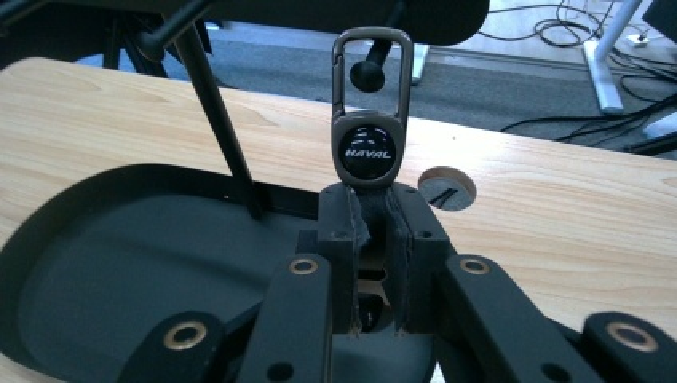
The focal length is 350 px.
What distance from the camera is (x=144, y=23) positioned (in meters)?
1.353

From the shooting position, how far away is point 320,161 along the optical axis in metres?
0.323

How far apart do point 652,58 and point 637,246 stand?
1.898 metres

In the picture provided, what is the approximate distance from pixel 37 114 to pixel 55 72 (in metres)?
0.085

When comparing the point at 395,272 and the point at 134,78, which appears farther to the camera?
the point at 134,78

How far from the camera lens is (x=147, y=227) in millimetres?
277

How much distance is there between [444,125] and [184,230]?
26.2 centimetres

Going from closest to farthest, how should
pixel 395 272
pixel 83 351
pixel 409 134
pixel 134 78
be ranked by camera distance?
pixel 395 272 → pixel 83 351 → pixel 409 134 → pixel 134 78

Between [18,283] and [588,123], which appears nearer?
[18,283]

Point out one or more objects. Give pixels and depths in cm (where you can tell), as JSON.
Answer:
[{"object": "black peg", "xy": [368, 72]}, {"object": "black oval tray", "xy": [120, 264], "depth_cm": 25.8}, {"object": "metal keychain", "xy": [371, 120], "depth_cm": 9.7}, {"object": "thin black post", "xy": [219, 120], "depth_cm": 19.5}, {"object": "wooden table", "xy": [559, 222], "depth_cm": 27.5}]

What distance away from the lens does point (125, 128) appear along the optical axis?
0.359m

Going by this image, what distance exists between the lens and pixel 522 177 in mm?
304

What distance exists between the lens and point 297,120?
1.186 ft

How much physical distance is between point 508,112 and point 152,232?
1418 mm

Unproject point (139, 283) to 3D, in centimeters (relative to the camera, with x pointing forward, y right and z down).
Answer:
(24.8, -14.2, 6.6)

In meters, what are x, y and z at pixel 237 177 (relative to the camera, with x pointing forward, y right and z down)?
(0.241, -0.070, -0.009)

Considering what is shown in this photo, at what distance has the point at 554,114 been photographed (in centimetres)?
135.9

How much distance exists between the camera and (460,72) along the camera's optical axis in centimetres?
155.0
